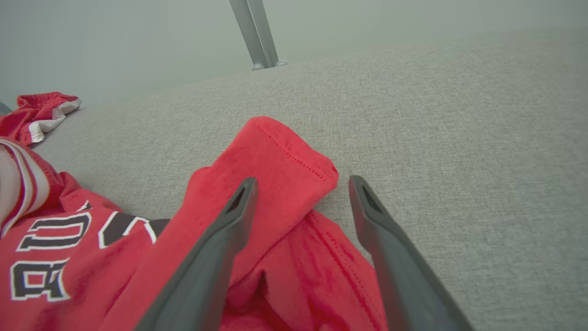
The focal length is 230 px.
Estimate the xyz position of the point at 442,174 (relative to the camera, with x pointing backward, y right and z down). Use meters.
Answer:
(-0.158, 0.104, 0.007)

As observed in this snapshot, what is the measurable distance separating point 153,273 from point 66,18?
32.23 inches

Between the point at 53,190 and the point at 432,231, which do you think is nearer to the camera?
the point at 432,231

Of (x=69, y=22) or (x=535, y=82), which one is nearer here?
(x=535, y=82)

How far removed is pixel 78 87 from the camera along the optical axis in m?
0.717

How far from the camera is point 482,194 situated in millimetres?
144

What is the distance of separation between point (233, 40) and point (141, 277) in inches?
24.52

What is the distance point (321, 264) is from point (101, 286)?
130 millimetres

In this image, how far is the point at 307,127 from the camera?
215 mm

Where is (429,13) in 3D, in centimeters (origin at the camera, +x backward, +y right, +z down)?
(-50.6, 31.2, -34.8)

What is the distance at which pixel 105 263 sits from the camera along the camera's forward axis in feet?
0.433

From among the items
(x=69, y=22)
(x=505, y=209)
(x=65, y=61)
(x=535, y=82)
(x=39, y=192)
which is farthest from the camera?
(x=65, y=61)

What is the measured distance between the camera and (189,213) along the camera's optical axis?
122 mm

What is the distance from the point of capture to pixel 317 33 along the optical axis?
1.822 feet

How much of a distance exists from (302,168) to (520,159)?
0.507 ft

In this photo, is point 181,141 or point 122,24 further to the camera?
point 122,24

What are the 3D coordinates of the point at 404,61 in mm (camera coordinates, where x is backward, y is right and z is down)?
(-267, 131, -123)

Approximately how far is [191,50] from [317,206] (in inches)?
25.44

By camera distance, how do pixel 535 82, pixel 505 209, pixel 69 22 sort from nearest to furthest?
1. pixel 505 209
2. pixel 535 82
3. pixel 69 22

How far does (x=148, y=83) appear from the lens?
699 mm

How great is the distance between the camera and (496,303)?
10.9 cm

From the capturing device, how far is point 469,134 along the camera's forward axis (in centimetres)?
17.5

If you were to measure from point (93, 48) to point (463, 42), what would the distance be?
34.44 inches
